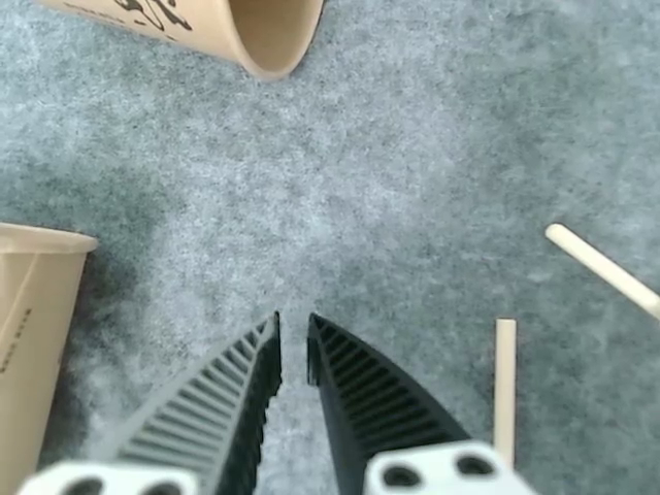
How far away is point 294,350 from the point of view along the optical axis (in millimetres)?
152

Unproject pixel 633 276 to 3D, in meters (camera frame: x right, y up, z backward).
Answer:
(0.094, -0.009, -0.144)

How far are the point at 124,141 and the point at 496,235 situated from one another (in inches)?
5.20

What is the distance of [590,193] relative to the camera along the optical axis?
0.149 meters

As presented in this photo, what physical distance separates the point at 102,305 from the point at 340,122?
0.103m

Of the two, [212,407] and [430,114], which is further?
[430,114]

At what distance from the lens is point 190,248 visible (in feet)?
0.523

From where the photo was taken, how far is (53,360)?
13.8 centimetres

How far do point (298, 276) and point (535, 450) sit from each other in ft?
0.296

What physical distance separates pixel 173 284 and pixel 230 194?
36mm

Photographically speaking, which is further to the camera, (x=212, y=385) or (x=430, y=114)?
(x=430, y=114)

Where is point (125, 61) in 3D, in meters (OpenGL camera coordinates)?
(-0.074, 0.068, -0.170)

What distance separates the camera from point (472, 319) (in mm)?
148

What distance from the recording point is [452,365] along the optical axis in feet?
0.483

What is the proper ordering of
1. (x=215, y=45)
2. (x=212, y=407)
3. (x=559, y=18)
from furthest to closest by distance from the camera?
(x=559, y=18)
(x=215, y=45)
(x=212, y=407)

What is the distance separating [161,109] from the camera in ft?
0.545

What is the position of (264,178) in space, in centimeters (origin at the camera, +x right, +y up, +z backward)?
(-2.2, 2.4, -16.0)

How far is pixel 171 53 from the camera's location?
0.552 ft

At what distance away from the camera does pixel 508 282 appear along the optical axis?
0.148 metres

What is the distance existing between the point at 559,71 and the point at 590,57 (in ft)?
0.036

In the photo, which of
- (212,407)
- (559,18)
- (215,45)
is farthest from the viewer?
(559,18)

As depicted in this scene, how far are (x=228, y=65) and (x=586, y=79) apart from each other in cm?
12.1

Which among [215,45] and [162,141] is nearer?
[215,45]
